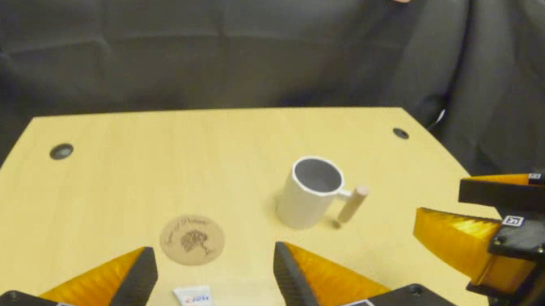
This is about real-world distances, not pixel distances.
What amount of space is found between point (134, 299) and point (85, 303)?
27mm

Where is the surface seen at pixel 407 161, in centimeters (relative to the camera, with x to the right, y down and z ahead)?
(35.3, 3.3, 60.9)

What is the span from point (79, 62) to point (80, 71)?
3.3cm

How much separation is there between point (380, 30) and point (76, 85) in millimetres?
1065

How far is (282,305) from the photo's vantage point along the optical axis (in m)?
0.300

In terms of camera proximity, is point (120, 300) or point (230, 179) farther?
point (230, 179)

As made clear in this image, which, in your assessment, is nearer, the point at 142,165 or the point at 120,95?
the point at 142,165

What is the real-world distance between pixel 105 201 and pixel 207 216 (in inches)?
6.94

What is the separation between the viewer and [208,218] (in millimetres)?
392

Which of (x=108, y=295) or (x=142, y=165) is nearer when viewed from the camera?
(x=108, y=295)

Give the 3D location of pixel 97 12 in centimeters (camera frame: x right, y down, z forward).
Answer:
(-45.5, -43.6, 48.2)

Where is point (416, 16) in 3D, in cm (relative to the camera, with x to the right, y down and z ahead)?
(61.6, -57.6, 77.9)

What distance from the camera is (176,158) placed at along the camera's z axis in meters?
0.484

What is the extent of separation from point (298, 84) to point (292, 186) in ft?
1.955

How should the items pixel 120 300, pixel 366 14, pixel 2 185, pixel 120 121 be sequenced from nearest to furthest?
pixel 120 300
pixel 2 185
pixel 120 121
pixel 366 14

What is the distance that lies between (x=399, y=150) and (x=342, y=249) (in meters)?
0.381

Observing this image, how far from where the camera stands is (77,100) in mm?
636

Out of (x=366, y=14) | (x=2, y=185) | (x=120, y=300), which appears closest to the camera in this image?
(x=120, y=300)

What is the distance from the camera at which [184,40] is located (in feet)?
2.101

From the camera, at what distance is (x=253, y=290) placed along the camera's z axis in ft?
1.025

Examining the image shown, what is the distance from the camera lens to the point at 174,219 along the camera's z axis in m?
0.375

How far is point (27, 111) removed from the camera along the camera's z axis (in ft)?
1.903

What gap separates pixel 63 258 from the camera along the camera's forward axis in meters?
0.255
